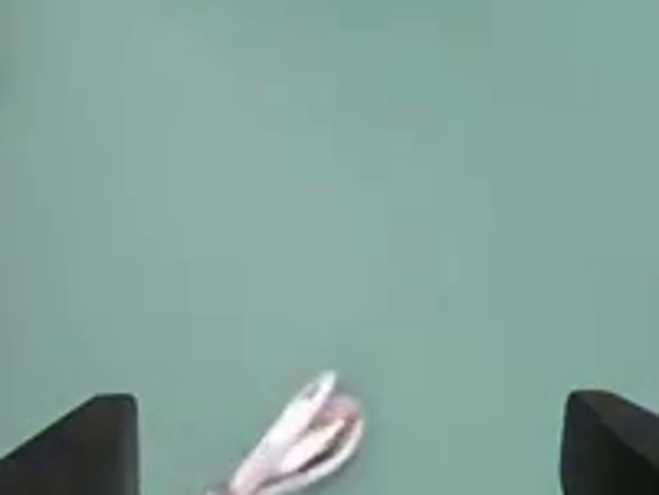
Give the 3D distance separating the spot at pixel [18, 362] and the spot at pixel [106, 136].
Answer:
11.8 cm or so.
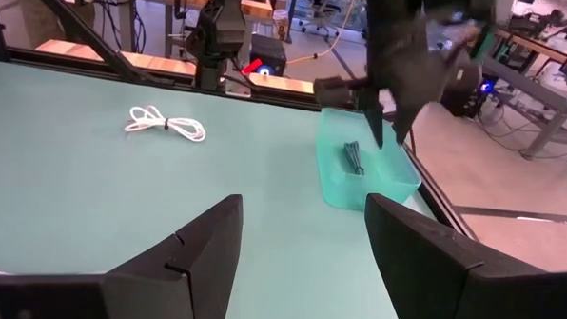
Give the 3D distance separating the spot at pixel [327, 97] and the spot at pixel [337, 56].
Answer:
359.8 cm or so.
